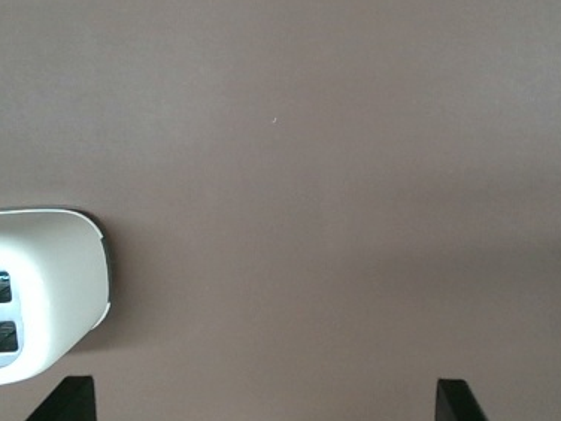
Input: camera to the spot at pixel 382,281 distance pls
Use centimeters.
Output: 63.4 cm.
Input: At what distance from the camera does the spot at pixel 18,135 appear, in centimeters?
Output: 61.6 cm.
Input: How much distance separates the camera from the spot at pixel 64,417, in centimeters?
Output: 13.4 cm.
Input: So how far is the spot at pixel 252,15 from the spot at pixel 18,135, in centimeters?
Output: 27.7 cm.
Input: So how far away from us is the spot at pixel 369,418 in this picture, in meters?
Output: 0.653 m.
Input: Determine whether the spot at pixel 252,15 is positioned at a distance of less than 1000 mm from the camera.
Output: Yes.
